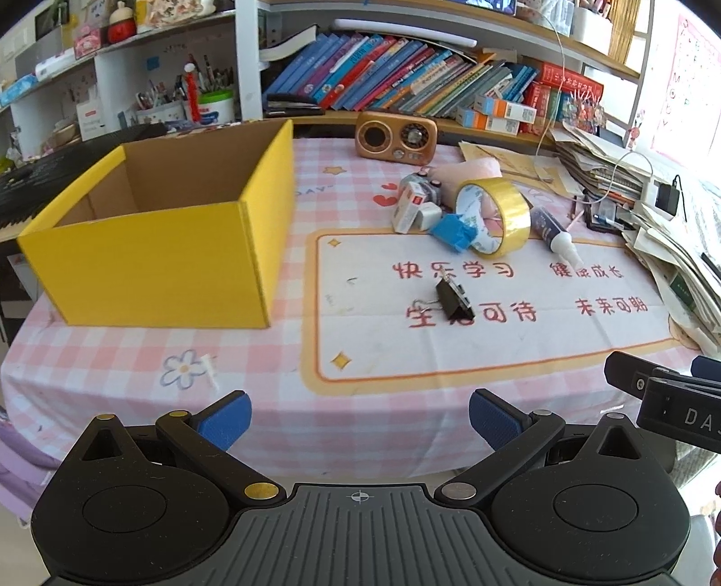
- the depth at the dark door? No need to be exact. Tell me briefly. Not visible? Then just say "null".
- null
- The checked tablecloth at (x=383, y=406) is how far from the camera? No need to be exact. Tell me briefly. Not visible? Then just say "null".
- It's about 23cm away.
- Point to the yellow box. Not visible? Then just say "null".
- (x=158, y=271)
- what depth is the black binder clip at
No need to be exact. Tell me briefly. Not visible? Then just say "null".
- About 29cm.
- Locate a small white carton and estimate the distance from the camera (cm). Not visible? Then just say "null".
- (x=408, y=210), 36cm
